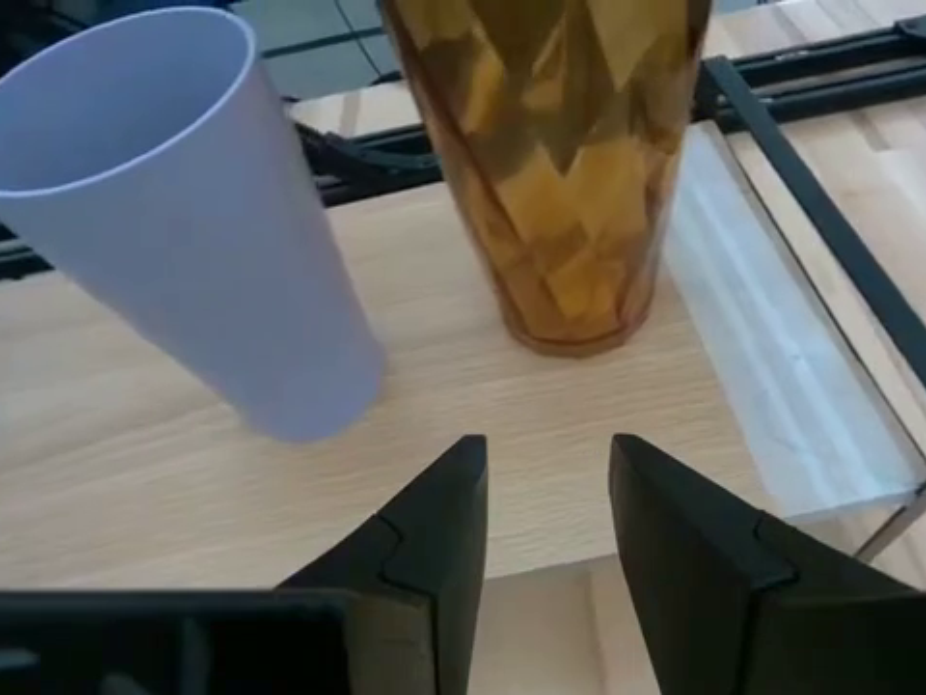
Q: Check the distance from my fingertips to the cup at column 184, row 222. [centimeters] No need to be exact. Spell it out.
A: eleven centimetres
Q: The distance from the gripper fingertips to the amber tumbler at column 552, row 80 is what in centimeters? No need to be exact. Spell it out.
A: nine centimetres
